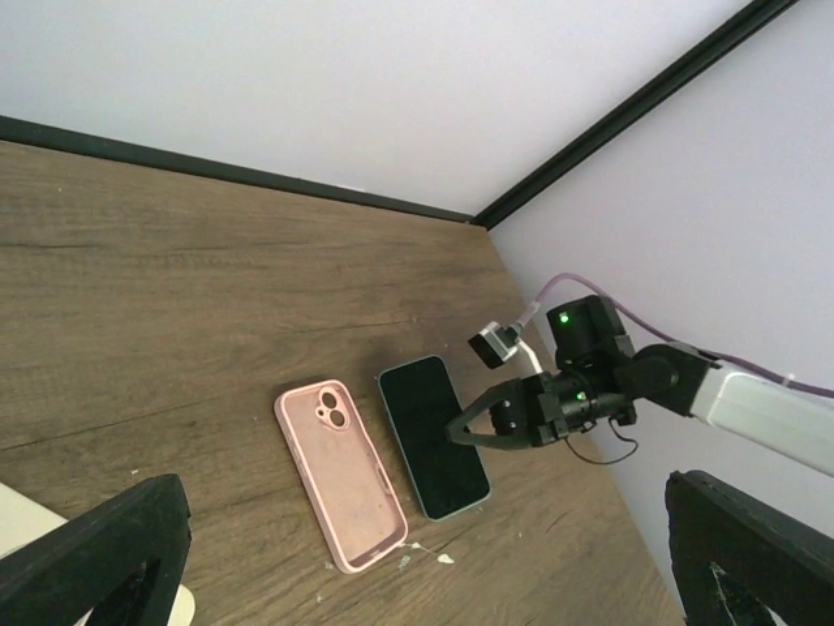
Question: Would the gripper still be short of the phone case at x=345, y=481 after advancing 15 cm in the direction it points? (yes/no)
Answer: Yes.

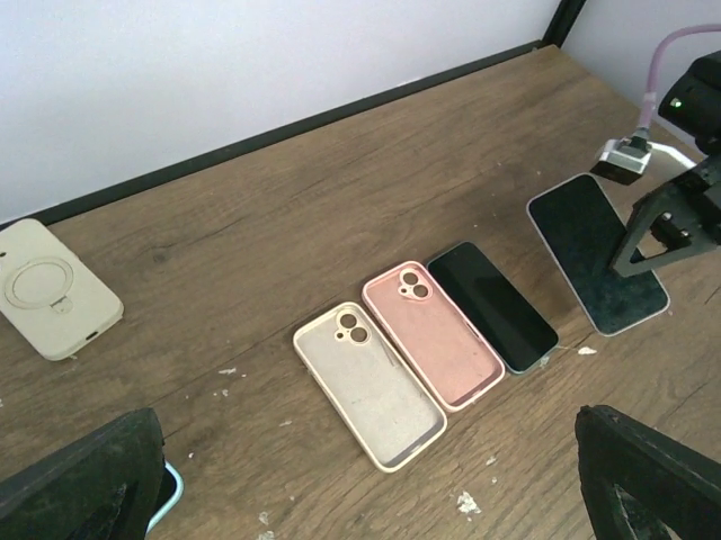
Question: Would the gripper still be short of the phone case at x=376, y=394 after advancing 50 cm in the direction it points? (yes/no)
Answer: No.

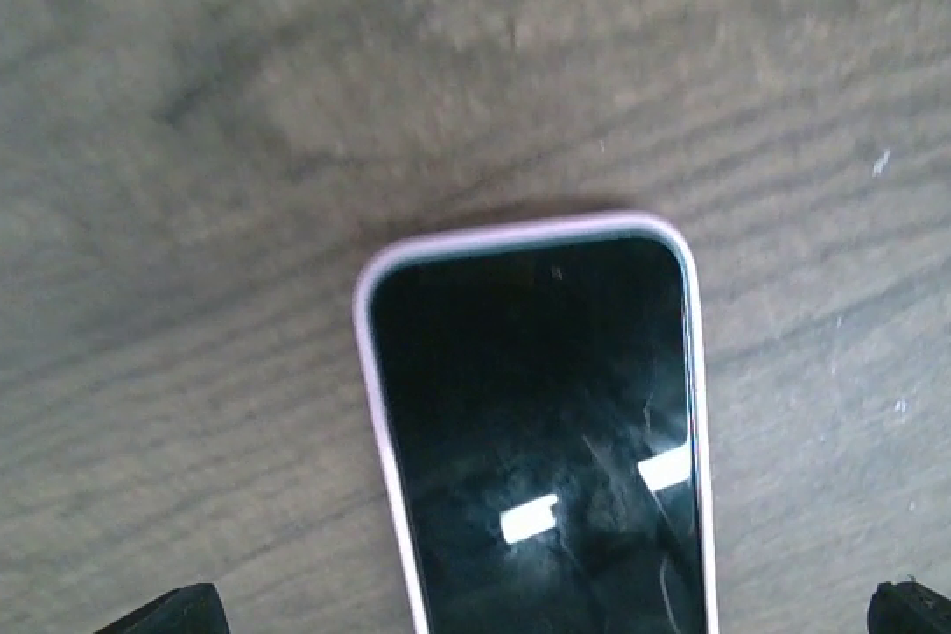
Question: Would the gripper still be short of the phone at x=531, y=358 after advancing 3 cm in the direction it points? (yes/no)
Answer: Yes.

